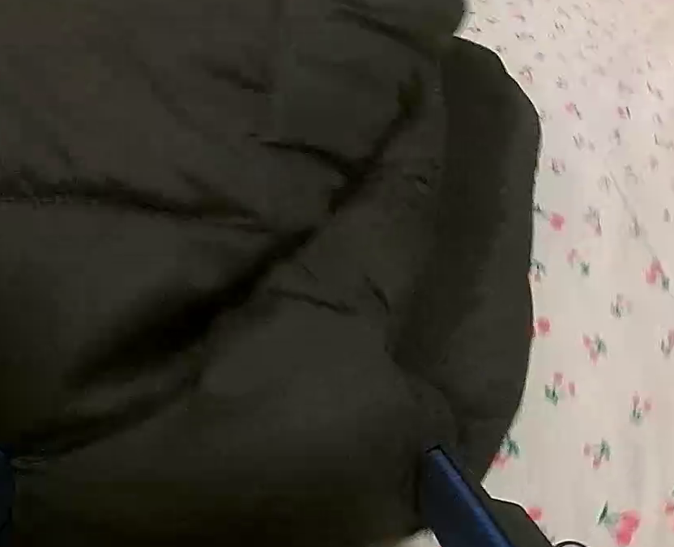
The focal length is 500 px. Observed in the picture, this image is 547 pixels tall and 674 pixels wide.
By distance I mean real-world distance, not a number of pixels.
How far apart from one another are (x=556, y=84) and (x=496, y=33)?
3.76 inches

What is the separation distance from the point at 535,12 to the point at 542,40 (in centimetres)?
7.2

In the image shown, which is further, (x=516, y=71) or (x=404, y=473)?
(x=516, y=71)

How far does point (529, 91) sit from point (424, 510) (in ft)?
1.101

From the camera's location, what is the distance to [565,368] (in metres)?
0.195

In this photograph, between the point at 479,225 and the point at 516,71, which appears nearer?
the point at 479,225

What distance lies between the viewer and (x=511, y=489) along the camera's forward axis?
159 millimetres

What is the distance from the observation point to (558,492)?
0.157 metres

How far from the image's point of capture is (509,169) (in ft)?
0.616

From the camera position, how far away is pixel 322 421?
0.103 meters

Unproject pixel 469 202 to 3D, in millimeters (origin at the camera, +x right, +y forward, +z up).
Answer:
(47, 170, 25)

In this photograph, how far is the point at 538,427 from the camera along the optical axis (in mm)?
177

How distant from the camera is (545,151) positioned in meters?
0.302

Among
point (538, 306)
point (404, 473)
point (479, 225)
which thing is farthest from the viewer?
point (538, 306)

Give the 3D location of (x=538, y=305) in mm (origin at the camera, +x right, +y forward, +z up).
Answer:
(95, 220, -13)

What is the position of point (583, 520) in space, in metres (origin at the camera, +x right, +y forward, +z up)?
(0.095, 0.150, -0.084)

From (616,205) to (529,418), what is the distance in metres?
0.159

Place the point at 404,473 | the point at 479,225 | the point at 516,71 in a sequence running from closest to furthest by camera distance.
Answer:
1. the point at 404,473
2. the point at 479,225
3. the point at 516,71

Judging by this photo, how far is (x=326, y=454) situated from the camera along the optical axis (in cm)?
10.2

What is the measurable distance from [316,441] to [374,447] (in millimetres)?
14

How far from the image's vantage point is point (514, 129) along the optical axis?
8.19 inches

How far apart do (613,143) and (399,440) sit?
0.299 m

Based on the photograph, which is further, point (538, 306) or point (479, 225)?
point (538, 306)
